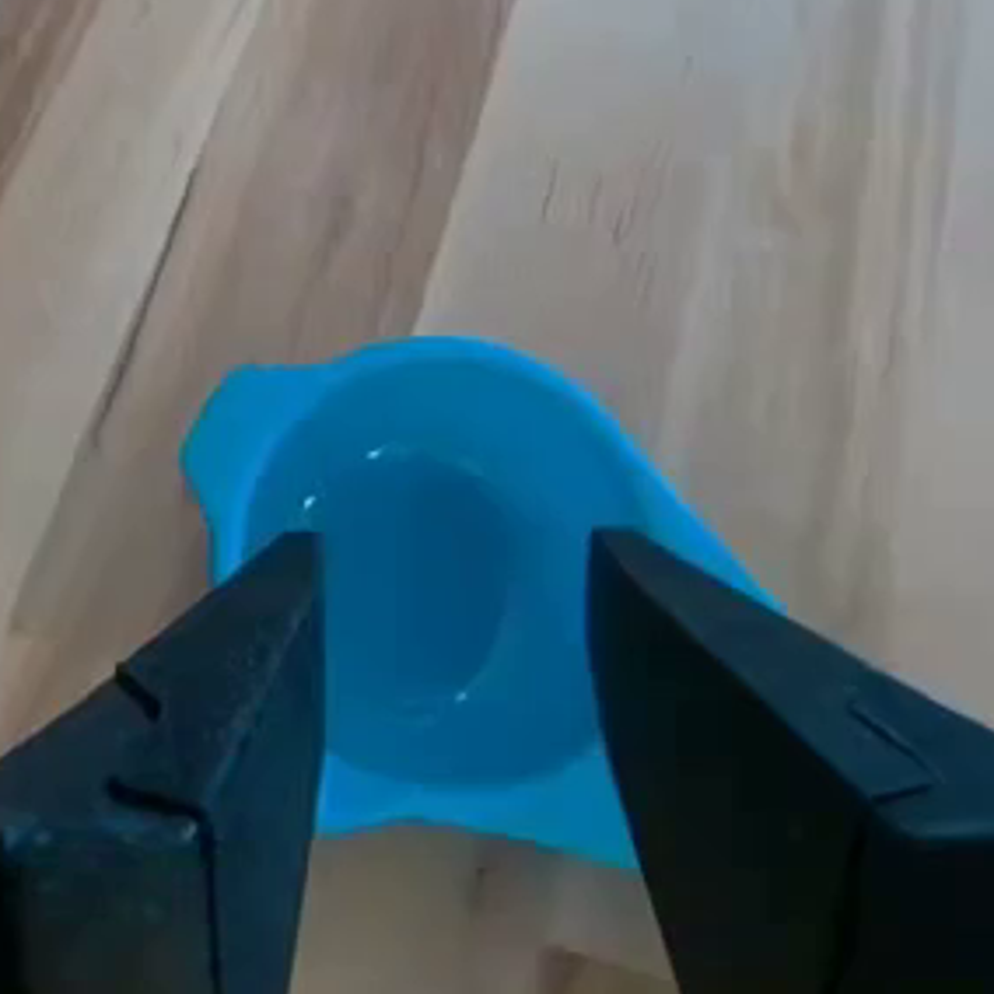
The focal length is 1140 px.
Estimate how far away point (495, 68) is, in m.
0.210
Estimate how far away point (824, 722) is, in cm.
6.8
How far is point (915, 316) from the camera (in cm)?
20.3
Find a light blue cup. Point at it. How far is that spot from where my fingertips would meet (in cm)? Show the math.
Where the fingertips would meet: at (469, 576), depth ~ 10.9 cm
Light blue cup: at (428, 498), depth ~ 17.1 cm
Forward = object depth - fingertip depth = 17.1 - 10.9 = 6.2 cm
Right of the fingertips ~ 0.0 cm
Down from the fingertips ~ -0.1 cm
Straight-line distance = sqrt(forward**2 + right**2 + down**2) = sqrt(6.2**2 + 0.0**2 + (-0.1)**2) = 6.2 cm
